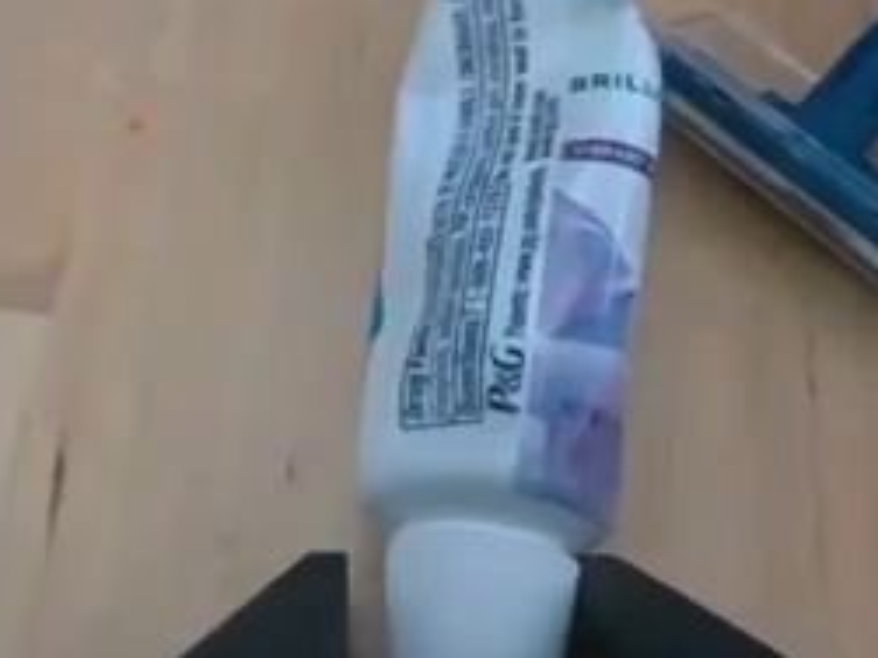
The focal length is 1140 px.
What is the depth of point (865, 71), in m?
0.120
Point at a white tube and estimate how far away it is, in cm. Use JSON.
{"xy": [533, 75], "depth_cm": 10.7}
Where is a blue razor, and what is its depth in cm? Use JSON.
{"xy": [795, 148], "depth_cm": 12.0}
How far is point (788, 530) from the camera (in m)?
0.114
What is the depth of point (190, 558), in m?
0.113
